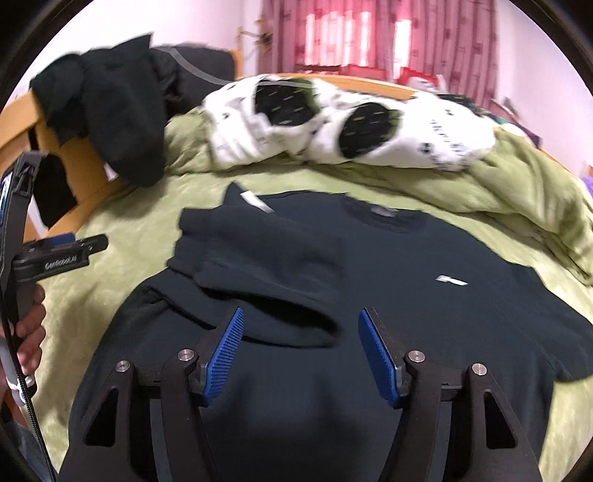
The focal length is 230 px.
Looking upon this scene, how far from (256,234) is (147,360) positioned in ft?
0.63

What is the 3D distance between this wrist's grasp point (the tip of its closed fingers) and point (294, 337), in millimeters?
104

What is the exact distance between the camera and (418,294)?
26.6cm

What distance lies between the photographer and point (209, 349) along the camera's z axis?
0.261 feet

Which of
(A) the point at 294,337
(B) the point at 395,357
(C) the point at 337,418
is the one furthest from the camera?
(A) the point at 294,337

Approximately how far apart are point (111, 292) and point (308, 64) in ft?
7.39

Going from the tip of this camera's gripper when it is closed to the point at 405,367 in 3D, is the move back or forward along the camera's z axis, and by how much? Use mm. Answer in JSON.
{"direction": "back", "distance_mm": 59}

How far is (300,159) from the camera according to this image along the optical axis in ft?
1.83

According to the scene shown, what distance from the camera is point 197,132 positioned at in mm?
475

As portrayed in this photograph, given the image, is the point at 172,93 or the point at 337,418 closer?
the point at 337,418

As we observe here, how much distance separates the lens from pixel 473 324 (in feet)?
0.74

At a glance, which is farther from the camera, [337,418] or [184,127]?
[184,127]

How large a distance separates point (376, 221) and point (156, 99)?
504 mm

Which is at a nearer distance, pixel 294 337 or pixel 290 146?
pixel 294 337

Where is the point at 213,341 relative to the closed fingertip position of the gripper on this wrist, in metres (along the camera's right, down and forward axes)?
(-0.037, 0.000, -0.044)

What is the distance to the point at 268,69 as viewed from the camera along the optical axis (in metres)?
1.72

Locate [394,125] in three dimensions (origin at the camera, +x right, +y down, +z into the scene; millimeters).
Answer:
(191, -259, 387)

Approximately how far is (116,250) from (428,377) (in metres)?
0.46

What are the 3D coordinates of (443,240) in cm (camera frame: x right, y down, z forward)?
(25.2, -2.1, 34.7)

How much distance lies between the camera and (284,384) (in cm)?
18.6

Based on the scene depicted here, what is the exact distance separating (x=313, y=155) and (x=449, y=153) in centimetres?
31.6

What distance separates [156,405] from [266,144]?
0.51 meters

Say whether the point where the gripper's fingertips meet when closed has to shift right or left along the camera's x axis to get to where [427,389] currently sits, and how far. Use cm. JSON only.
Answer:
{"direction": "right", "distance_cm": 4.0}

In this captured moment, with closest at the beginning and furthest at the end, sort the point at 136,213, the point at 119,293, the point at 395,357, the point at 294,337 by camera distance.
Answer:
the point at 395,357, the point at 294,337, the point at 119,293, the point at 136,213

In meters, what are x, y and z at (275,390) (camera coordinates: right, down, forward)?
(-0.024, 0.126, 0.181)

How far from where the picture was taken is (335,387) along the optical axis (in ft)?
0.61

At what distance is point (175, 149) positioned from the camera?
48.0cm
